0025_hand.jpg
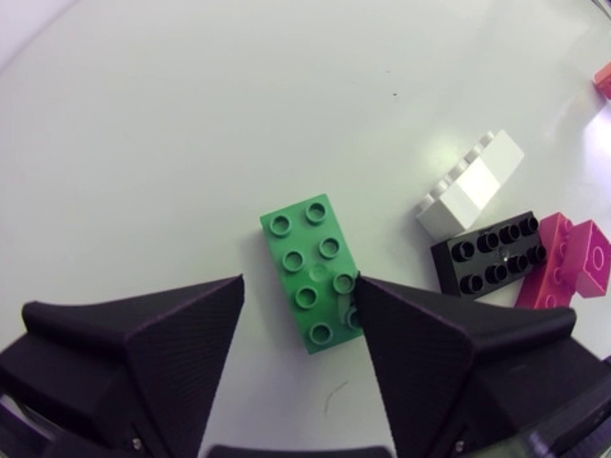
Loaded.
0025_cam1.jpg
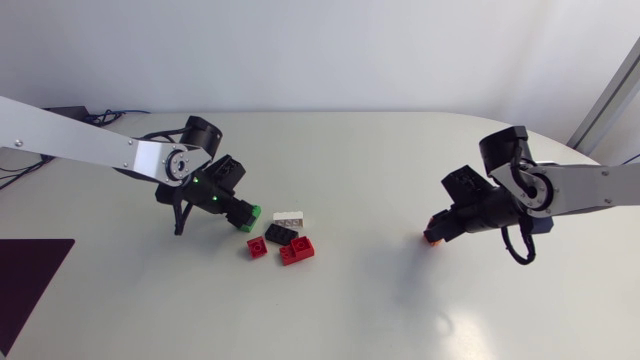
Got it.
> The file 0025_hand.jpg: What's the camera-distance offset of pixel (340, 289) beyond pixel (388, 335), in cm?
4 cm
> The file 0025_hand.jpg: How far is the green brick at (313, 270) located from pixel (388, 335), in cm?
5 cm
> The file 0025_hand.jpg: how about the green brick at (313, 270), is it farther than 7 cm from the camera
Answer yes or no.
Yes
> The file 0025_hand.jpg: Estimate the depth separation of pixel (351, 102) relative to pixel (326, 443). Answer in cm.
4 cm
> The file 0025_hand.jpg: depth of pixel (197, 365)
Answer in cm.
8 cm
